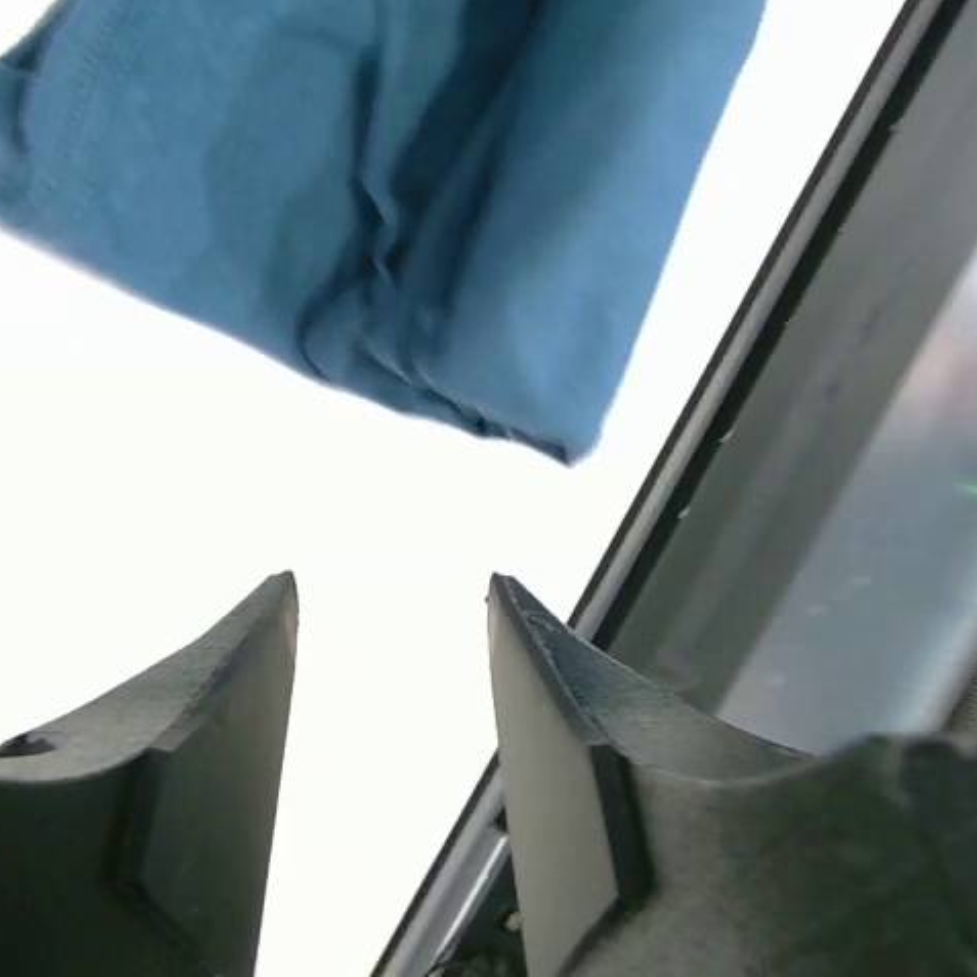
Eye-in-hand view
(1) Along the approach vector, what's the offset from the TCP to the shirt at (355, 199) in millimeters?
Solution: Estimated 101 mm.
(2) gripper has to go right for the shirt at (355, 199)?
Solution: No
